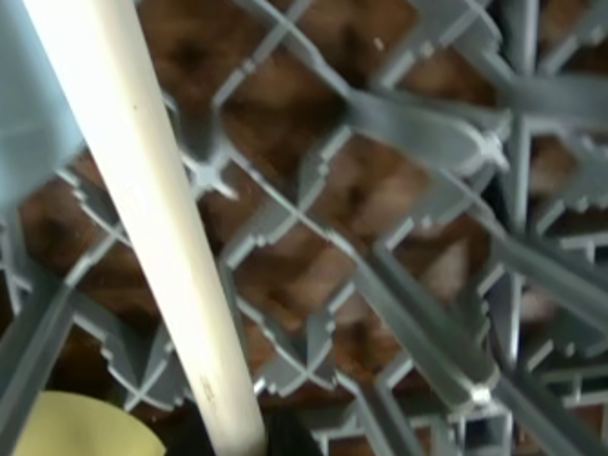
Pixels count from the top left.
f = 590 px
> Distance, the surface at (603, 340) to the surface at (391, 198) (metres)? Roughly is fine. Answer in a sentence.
The actual distance between the surface at (603, 340) and the surface at (391, 198) is close to 0.09 m.
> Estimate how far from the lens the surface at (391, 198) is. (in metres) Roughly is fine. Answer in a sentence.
The surface at (391, 198) lies at roughly 0.21 m from the camera.
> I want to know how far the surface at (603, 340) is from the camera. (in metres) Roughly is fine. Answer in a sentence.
Along the camera's viewing axis, the surface at (603, 340) is 0.21 m out.
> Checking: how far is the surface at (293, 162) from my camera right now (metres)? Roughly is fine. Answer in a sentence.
The distance between the lens and the surface at (293, 162) is 0.19 m.
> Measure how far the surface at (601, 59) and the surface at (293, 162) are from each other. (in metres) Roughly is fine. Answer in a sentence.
The surface at (601, 59) and the surface at (293, 162) are 0.11 m apart.
